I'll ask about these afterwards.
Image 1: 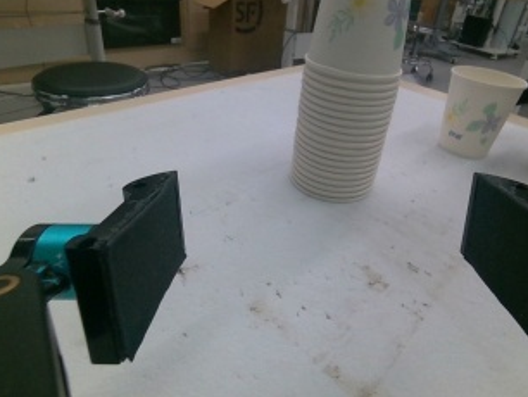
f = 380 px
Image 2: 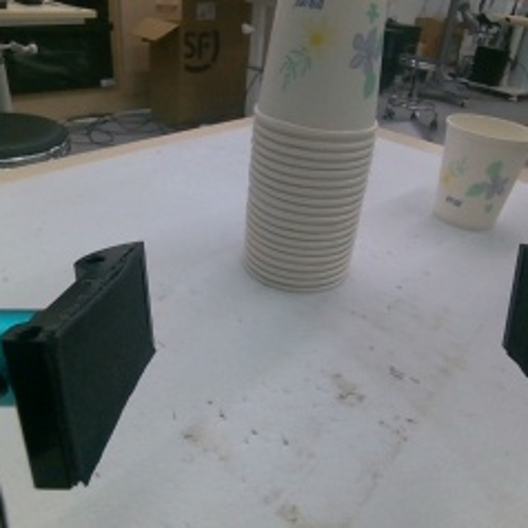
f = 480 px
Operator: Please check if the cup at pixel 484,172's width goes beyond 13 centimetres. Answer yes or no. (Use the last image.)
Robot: no
